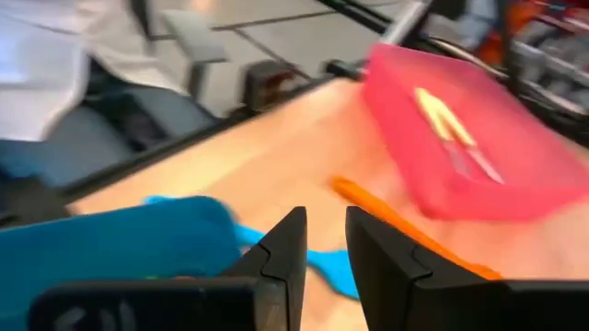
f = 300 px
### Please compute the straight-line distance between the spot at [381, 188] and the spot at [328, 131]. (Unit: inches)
3.6

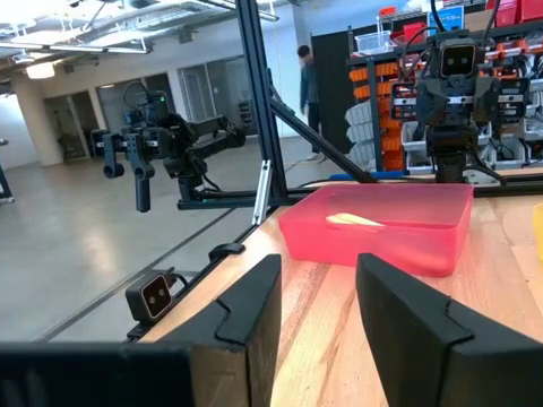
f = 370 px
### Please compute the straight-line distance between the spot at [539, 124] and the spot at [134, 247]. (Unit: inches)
112.7

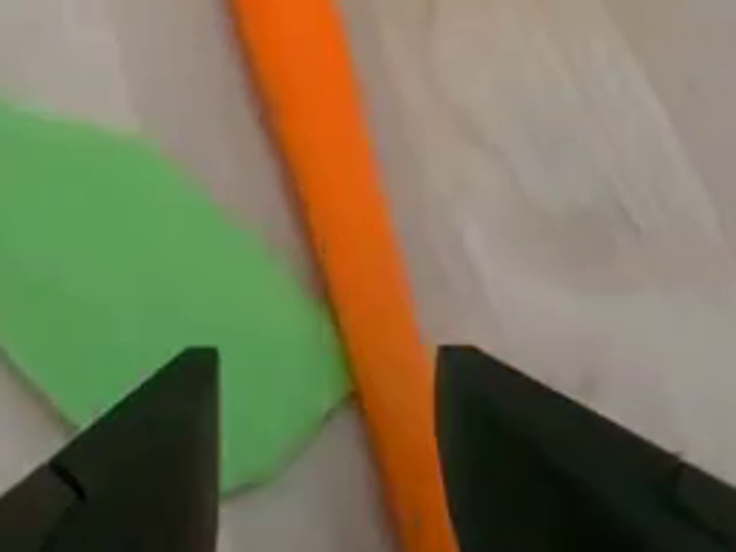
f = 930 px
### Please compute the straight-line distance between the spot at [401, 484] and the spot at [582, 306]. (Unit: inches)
1.7

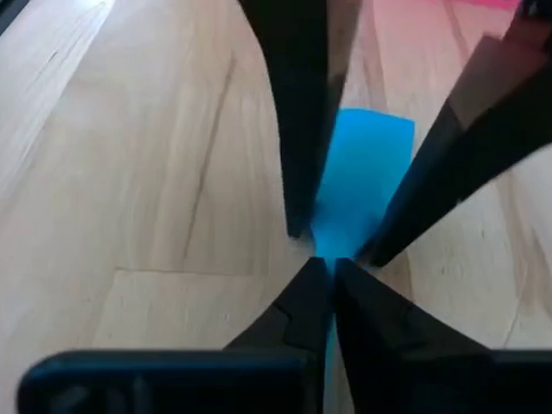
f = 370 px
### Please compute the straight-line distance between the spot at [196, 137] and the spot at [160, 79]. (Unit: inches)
1.2

